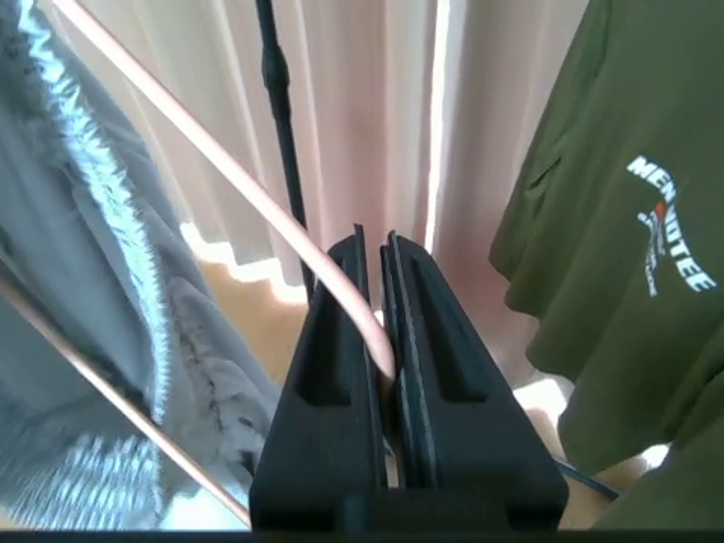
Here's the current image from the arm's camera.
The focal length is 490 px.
> Estimate the distance between the camera and the spot at pixel column 661, row 368. Roughly is fine.
0.38 m
> Find the distance between the spot at pixel column 677, row 314 and the spot at pixel column 647, row 432. Roughly is fine.
0.14 m
> Tell me how much more distant the spot at pixel column 647, row 432 is than the spot at pixel column 676, row 202. Roughly is fine.
0.10 m
> Give me the range from the camera to the spot at pixel column 650, row 498. Roughly is fine.
0.48 m
> distance from camera to the spot at pixel column 696, row 477? Roughly is fine.
0.41 m
> So how far away from us is the spot at pixel column 408, row 68 in this picture? Roughly is fine.
0.68 m
